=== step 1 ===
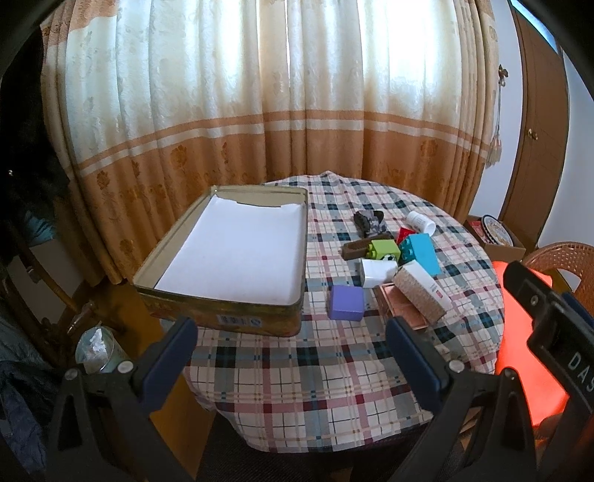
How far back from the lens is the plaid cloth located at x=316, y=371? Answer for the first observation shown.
Approximately 0.193 m.
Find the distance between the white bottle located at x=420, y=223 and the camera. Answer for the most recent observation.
Approximately 0.362 m.
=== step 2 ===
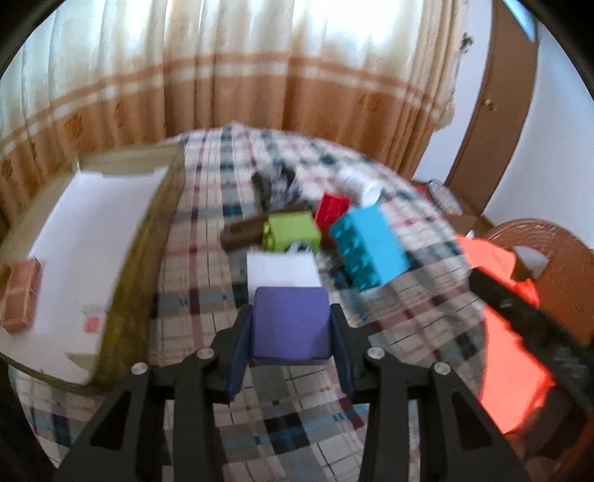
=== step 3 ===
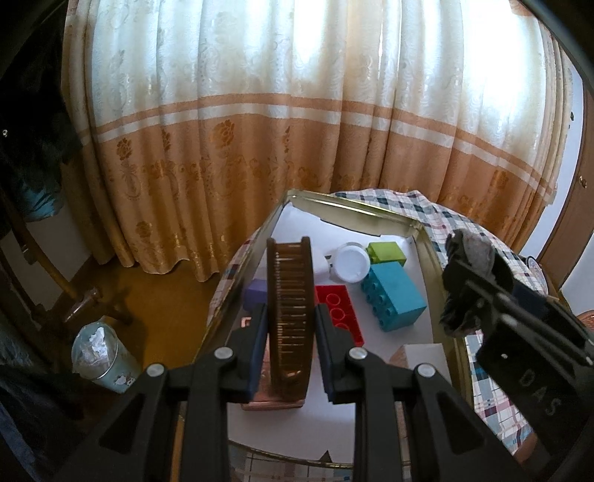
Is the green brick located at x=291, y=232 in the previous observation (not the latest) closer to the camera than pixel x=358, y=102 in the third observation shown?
Yes.
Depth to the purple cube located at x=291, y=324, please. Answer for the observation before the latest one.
Approximately 0.104 m.
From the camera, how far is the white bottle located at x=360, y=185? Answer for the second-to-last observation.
Approximately 0.253 m.
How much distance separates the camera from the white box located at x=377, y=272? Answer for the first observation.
Approximately 0.277 m.
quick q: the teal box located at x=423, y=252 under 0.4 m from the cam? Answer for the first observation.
Yes.
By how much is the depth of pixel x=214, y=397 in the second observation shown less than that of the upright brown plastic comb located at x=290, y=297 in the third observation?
0.045 m.
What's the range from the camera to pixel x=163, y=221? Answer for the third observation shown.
Approximately 0.824 m.
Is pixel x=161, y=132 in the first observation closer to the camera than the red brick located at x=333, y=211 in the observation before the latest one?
No.
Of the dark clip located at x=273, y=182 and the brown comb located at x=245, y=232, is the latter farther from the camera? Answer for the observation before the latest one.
No.
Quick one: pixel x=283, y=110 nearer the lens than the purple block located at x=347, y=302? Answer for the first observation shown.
No.
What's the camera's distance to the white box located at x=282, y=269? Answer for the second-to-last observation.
Approximately 0.164 m.
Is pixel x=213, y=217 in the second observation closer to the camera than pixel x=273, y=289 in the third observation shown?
No.
